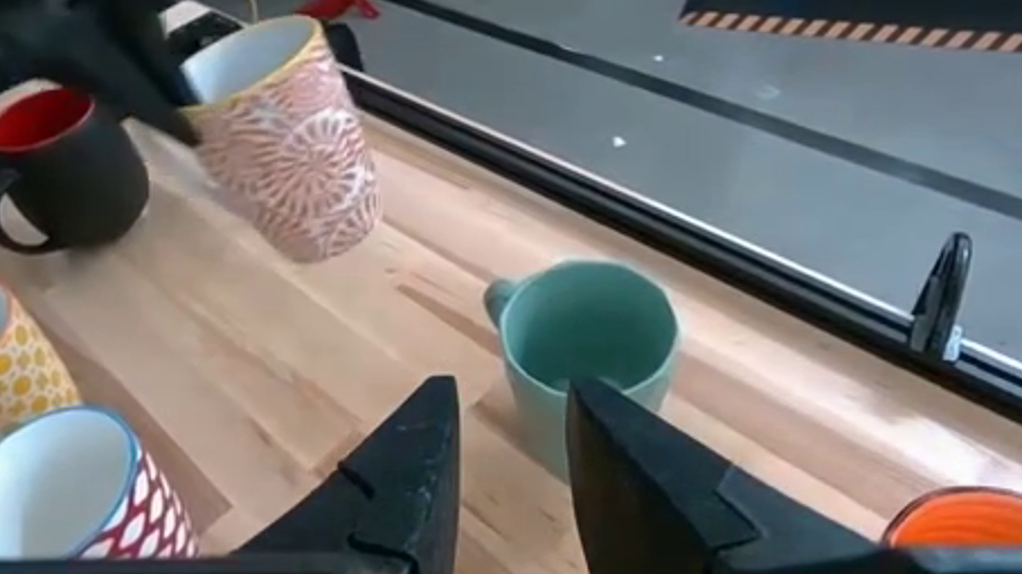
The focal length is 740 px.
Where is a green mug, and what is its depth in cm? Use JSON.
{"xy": [584, 320], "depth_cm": 41.4}
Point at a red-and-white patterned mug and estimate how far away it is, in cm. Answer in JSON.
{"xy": [64, 491], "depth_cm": 36.0}
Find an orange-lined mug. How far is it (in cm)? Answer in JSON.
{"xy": [960, 516], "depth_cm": 27.6}
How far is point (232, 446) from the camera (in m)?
0.46
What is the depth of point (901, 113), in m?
1.89
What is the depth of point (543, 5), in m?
2.55
